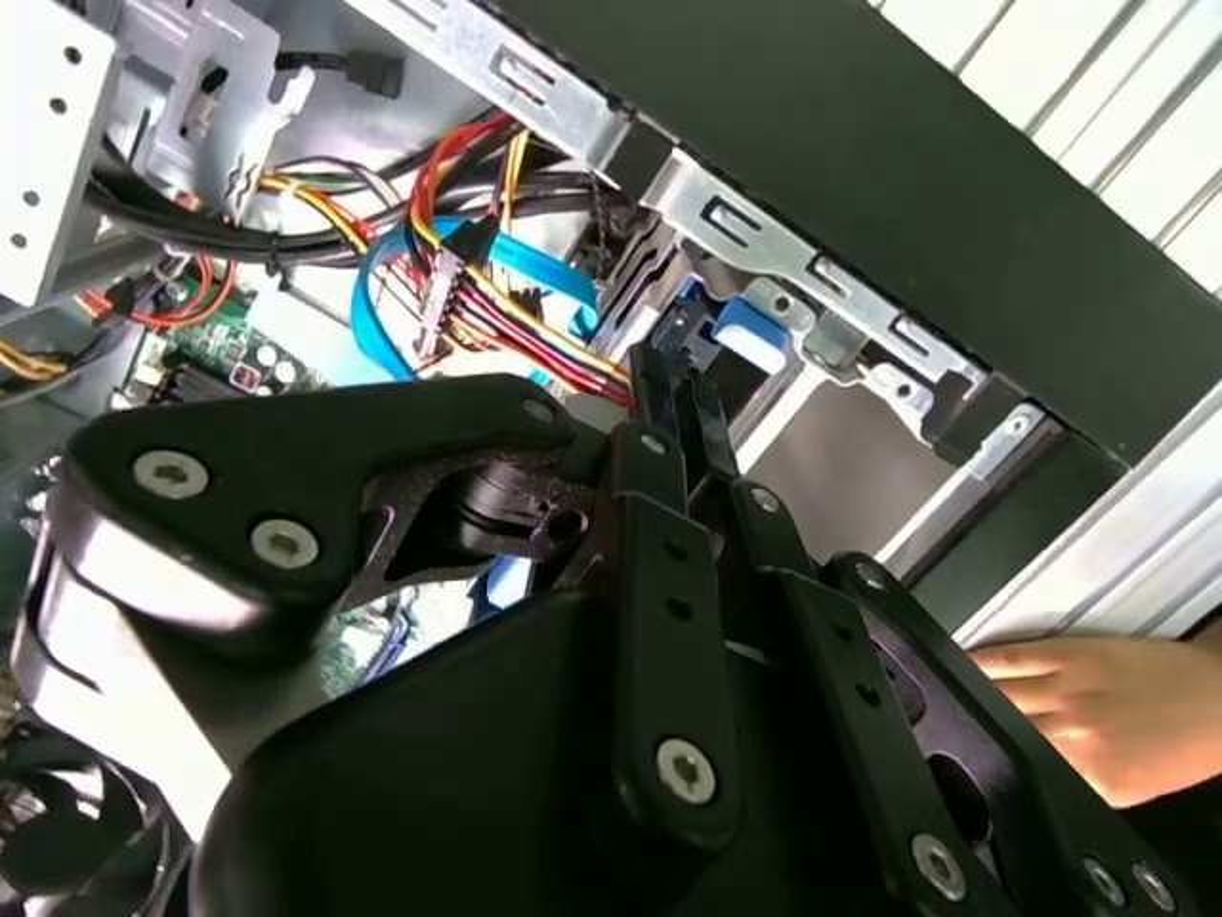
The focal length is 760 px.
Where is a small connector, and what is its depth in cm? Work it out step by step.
Location: (375, 71)
Endpoints: (346, 66), (404, 81)
Size in the image = √((404 − 346)² + (81 − 66)²) = 60 px
Actual size ≈ 2.1 cm
Distance from the camera = focal length × actual size ÷ size in the image = 760 × 2.1 ÷ 60 = 26.6 cm
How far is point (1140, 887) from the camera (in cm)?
8.2
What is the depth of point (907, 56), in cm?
13.0
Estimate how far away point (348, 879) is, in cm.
5.3
